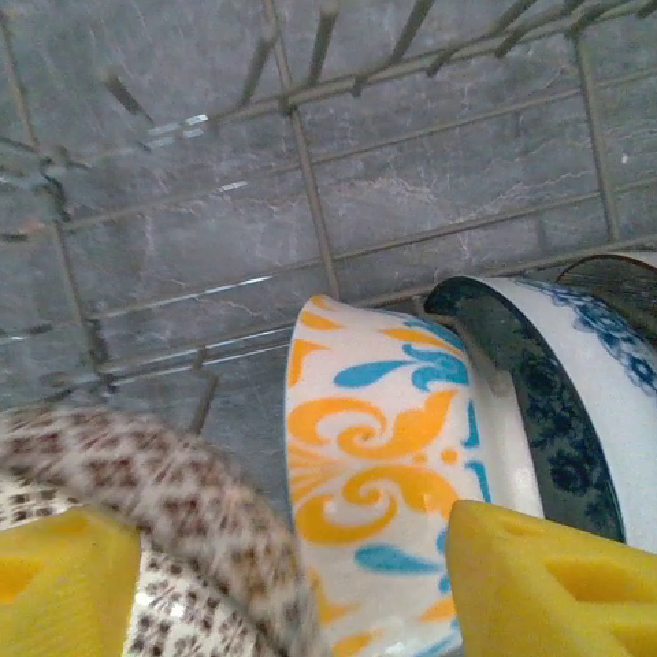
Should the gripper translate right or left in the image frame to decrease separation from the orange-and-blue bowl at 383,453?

Right.

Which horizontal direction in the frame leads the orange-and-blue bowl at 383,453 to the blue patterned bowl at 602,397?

Right.

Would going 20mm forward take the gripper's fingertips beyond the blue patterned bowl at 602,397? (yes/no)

No.

